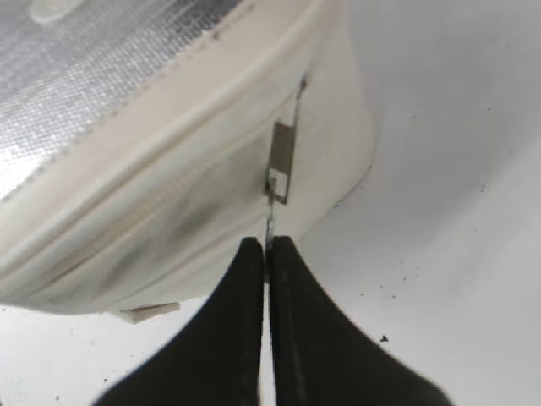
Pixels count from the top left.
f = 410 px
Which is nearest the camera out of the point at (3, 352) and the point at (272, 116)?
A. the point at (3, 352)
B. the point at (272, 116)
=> B
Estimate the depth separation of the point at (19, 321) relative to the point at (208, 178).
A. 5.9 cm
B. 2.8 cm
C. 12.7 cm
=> C
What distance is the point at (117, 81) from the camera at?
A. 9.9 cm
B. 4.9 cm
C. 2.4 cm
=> A
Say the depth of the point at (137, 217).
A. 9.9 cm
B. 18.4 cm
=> A
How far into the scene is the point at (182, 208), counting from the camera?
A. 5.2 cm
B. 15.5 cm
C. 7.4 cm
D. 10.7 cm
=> D
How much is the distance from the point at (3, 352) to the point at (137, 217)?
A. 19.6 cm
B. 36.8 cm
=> A
